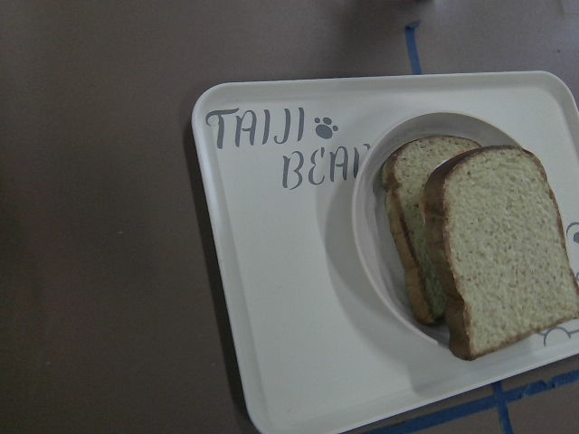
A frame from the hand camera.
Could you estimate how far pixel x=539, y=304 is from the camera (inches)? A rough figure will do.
12
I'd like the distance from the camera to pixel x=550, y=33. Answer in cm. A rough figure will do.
44
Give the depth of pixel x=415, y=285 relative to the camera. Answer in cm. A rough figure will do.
32
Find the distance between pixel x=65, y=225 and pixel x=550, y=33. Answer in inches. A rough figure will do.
19
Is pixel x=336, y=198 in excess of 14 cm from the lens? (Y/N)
Y
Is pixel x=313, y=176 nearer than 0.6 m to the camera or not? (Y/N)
Y
